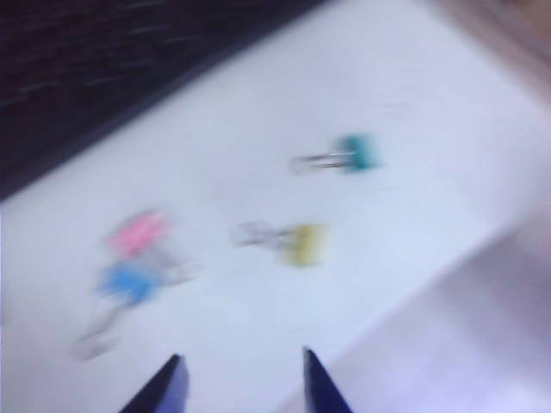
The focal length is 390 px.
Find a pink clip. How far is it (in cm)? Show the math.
Pixel: (136, 236)
Edge pixels: (117, 250), (162, 216)
Size in pixels = √((162 - 117)² + (250 - 216)²) = 56 px
Real size ≈ 3.3 cm
Depth = focal length × real size / size in pixels = 390 × 3.3 / 56 = 23.0 cm
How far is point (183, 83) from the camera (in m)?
0.27
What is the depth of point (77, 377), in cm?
20.7
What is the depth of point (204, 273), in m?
0.23
